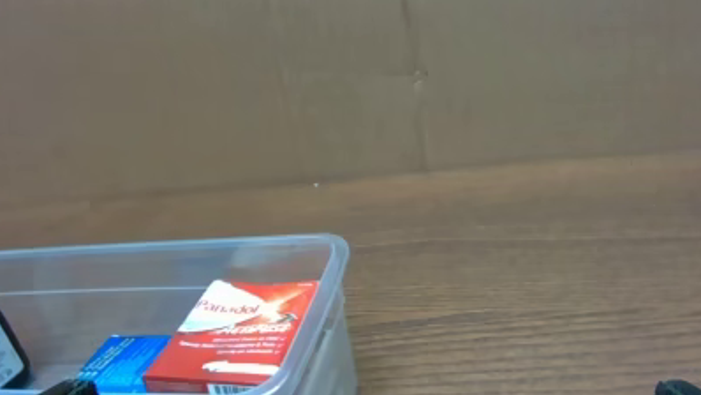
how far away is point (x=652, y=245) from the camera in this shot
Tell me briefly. Its depth is about 16.9 inches.
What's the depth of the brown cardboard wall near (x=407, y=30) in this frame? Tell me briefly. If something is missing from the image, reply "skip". 23.0 inches or so.
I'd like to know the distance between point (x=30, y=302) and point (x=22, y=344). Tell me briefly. Roughly 1.9 inches in a straight line.
